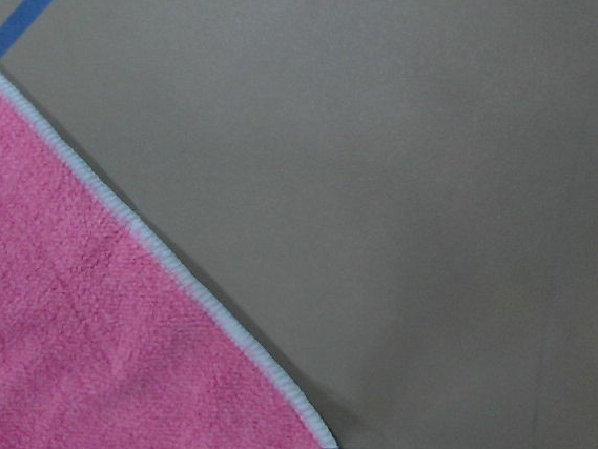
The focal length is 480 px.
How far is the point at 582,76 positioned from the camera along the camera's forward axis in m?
0.15

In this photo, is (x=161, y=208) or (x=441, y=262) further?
(x=161, y=208)

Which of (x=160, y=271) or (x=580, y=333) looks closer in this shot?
(x=580, y=333)

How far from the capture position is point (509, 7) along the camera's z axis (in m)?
0.16

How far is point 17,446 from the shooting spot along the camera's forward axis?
0.19 meters

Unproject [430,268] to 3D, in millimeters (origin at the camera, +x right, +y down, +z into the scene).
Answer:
(44, 15, 164)

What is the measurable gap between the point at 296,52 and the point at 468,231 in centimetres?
8.7

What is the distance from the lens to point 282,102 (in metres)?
0.17

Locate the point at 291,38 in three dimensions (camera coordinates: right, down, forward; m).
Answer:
(-0.003, -0.067, 0.173)

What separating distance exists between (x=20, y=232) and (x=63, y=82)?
0.06 metres

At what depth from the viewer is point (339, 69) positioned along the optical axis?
16.9 centimetres

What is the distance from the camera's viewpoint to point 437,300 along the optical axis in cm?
16.4

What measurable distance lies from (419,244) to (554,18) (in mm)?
85

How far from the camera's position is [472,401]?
162mm

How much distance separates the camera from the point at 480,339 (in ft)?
0.53

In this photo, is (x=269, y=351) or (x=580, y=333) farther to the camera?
(x=269, y=351)

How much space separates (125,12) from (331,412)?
0.17 m

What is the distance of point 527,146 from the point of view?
15.7cm

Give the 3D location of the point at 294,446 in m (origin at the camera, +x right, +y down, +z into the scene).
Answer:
(-0.001, 0.079, 0.175)

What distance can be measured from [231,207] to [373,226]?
0.172 ft

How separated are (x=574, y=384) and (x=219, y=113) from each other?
0.15 metres
